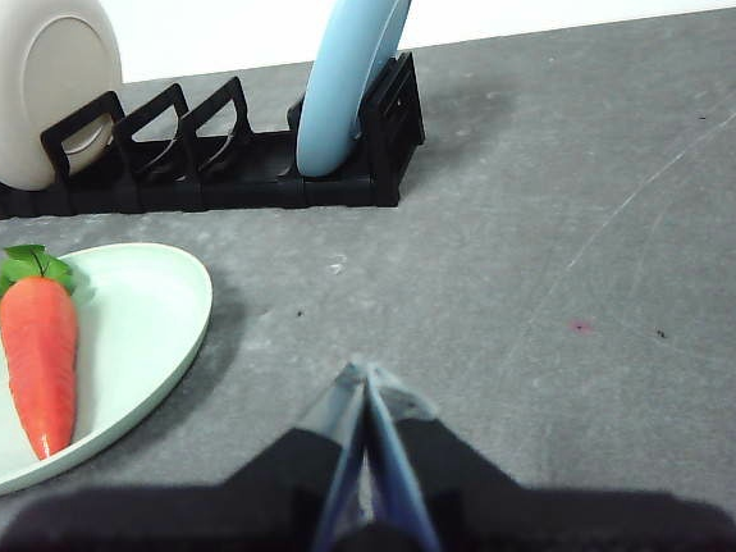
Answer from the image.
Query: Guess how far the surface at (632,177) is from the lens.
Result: Estimated at 39.5 cm.
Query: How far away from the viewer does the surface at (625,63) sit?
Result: Estimated at 55.7 cm.
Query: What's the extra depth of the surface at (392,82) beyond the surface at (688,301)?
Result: By about 12.4 cm.
